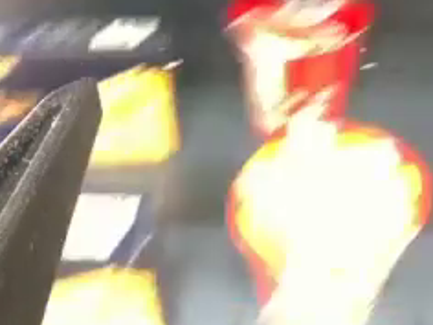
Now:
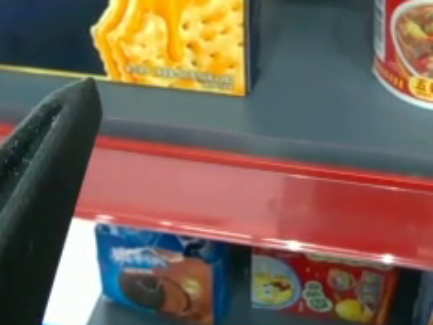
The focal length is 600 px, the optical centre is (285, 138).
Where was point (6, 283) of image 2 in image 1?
on the gripper
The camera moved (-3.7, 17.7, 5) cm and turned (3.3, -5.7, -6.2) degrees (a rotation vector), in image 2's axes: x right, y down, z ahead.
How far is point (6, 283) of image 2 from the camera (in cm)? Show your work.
Same point in image 1: it moves with the camera, so can't triangulate
Depth by eye ~ 8.5 cm
